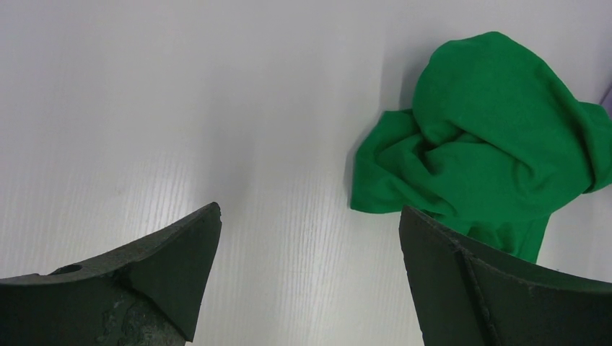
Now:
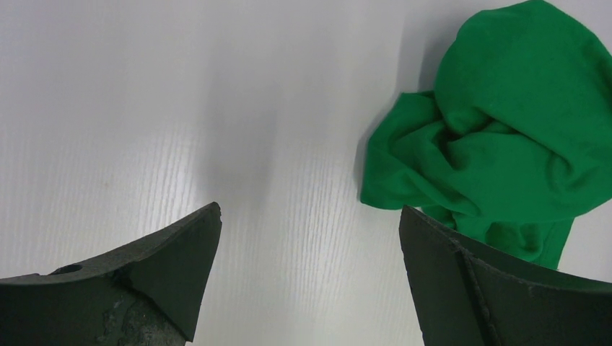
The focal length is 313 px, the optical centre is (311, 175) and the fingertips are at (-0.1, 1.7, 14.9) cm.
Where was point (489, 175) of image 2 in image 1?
[462, 179]
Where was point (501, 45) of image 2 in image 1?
[465, 69]
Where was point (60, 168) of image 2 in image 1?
[78, 177]
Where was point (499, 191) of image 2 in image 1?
[472, 193]
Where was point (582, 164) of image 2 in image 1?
[542, 169]
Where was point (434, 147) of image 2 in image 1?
[414, 156]
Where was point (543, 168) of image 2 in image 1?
[509, 173]
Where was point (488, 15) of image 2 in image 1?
[455, 44]
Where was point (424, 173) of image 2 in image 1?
[406, 179]
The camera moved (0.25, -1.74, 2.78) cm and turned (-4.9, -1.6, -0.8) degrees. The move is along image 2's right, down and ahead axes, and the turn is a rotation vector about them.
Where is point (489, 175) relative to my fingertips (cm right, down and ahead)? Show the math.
Same point in image 1: (462, 179)
Lens distortion: small
Without the rotation = (462, 179) rotated by (4.9, 1.6, 0.8) degrees = (473, 154)
Disparity in y = 154 − 175 = -21 px
Pixels from centre = 154 − 175 = -21 px
Depth = (focal length × move down − pixels from centre × move ahead) ÷ disparity = (313 × (-1.74) − (-21) × 2.78) ÷ (-21) = (-544.62 − (-58.38)) ÷ (-21) = -486.24 ÷ (-21) = 23.2 cm
Right of the camera = (x − centre x) × depth ÷ focal length = (489 − 311) × 23.2 ÷ 313 = 13.2 cm
Down from the camera = (y − centre y) × depth ÷ focal length = (175 − 175) × 23.2 ÷ 313 = 0.0 cm
Offset = (right, down, depth) − fingertips = (13.2, 0.0, 23.2) − (-0.1, 1.7, 14.9) = (13.3, -1.7, 8.3) cm
Is that point where the fingertips would close? no
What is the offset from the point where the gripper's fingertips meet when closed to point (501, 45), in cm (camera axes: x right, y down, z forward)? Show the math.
Same point in image 1: (465, 69)
Lens distortion: small
Without the rotation = (465, 69) rotated by (4.9, 1.6, 0.8) degrees = (483, 39)
Disparity in x = 483 − 501 = -18 px
Pixels from centre = 483 − 311 = 172 px
Depth = (focal length × move right − pixels from centre × move ahead) ÷ disparity = (313 × 0.25 − 172 × 2.78) ÷ (-18) = (78.25 − 478.16) ÷ (-18) = -399.91 ÷ (-18) = 22.2 cm
Right of the camera ≈ 13.6 cm
Down from the camera ≈ -9.4 cm
Offset = (right, down, depth) − fingertips = (13.6, -9.4, 22.2) − (-0.1, 1.7, 14.9) = (13.7, -11.1, 7.3) cm
Is that point where the fingertips would close? no
